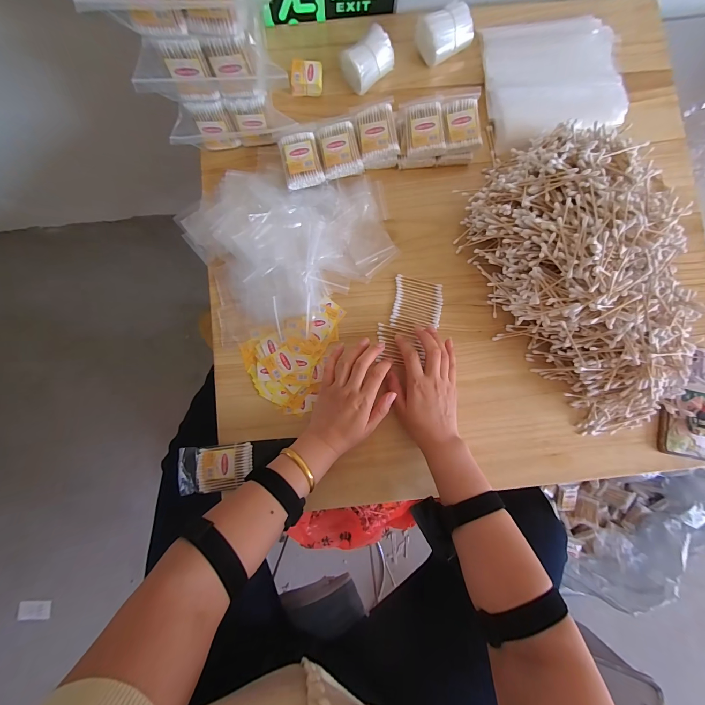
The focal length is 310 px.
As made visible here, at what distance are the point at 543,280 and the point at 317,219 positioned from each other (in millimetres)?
316

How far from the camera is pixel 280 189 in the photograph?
1.504 ft

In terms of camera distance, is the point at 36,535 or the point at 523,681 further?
the point at 36,535

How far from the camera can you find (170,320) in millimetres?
1117

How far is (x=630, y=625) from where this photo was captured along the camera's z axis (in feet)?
3.207

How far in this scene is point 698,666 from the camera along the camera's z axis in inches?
37.52

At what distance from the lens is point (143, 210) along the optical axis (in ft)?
3.621

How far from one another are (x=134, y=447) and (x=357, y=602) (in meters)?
0.956

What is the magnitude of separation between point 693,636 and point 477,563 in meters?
1.311

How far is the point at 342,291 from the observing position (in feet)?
1.531

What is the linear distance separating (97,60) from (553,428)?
1.420 meters

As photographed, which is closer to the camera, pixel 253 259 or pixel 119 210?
pixel 253 259

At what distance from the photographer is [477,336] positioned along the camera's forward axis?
0.461 metres

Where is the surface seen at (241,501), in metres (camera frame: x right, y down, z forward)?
(-0.119, 0.160, 0.331)

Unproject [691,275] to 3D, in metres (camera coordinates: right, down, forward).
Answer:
(0.525, -0.120, 0.477)

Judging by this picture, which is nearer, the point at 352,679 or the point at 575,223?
the point at 575,223

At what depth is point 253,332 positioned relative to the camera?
460mm

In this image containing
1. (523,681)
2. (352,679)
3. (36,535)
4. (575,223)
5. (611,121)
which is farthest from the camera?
(36,535)

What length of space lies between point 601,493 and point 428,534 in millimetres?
778

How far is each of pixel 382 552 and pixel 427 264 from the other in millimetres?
839

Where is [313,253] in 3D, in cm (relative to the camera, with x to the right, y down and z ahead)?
(-5.7, -14.5, 45.2)

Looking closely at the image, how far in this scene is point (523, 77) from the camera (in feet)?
1.626

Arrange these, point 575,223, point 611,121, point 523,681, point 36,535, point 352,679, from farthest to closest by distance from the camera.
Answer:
1. point 36,535
2. point 611,121
3. point 352,679
4. point 575,223
5. point 523,681
